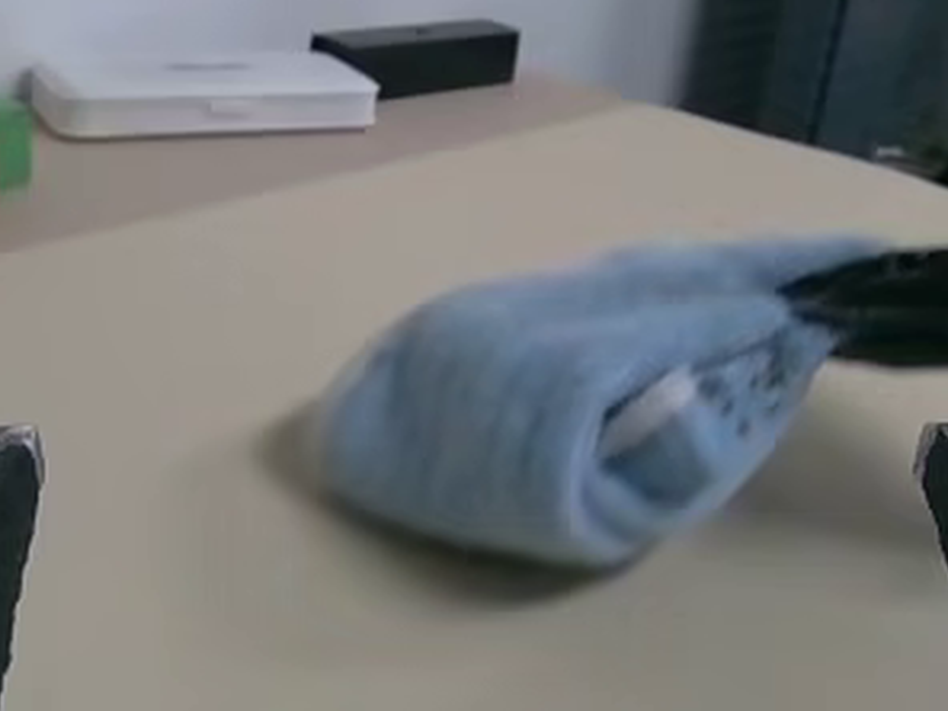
**Give your best guess for how wide the towel is. A rough figure will do.**
My estimate is 8 centimetres.

**Range to the towel? A rough figure will do.**
30 centimetres or so.

**How long would the towel be if I held it up to a ruler? A rough figure will do.**
It's 14 centimetres long.

